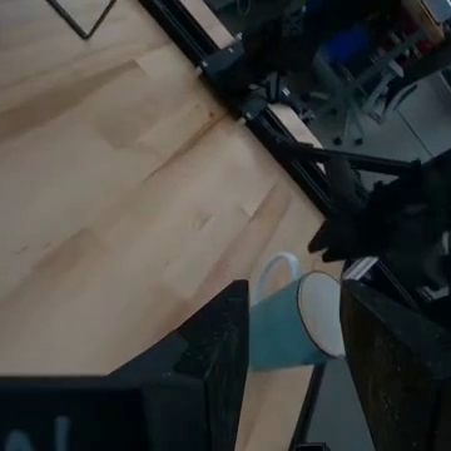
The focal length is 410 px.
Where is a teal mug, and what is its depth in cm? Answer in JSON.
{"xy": [295, 325], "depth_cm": 40.8}
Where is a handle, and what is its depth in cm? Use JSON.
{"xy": [267, 268], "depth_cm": 54.8}
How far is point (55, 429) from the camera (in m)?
0.035
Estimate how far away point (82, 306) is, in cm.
37.6
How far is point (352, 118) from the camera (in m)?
3.233
